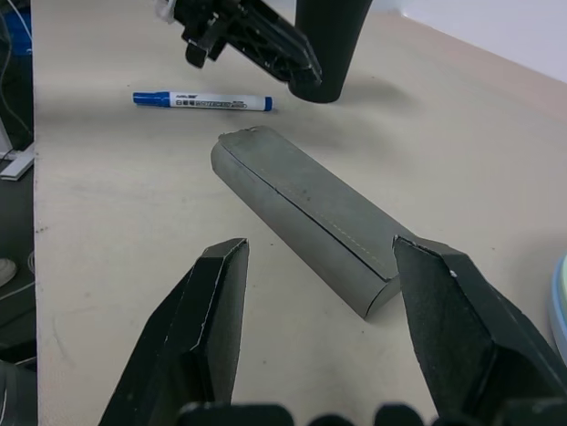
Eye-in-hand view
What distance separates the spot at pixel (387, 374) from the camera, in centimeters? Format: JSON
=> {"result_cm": 16.7}
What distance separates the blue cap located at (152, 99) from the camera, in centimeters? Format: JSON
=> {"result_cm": 32.6}
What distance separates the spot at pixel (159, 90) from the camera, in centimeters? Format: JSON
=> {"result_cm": 35.4}
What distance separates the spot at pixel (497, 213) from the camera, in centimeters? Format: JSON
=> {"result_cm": 28.1}
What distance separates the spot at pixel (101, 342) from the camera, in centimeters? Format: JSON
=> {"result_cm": 15.7}
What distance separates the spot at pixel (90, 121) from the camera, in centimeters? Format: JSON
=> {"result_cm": 29.3}
